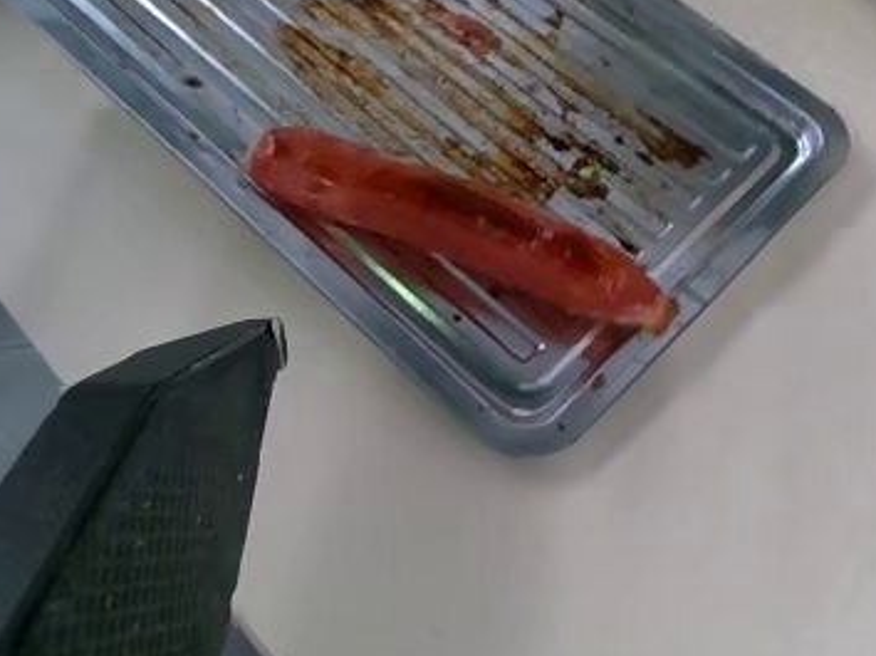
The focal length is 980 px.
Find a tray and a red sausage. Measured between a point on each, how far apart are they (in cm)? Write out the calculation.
Tray: at (414, 13), depth ≈ 33.0 cm
Red sausage: at (503, 241), depth ≈ 25.9 cm
Offset across the image ≈ 8.7 cm
Depth offset = 33.0 − 25.9 = 7.1 cm
Distance = √(offset across the image² + depth offset²) = √(8.7² + 7.1²) = 11.2 cm
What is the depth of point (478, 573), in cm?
22.8
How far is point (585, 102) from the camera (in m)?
0.311
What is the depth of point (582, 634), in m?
0.220
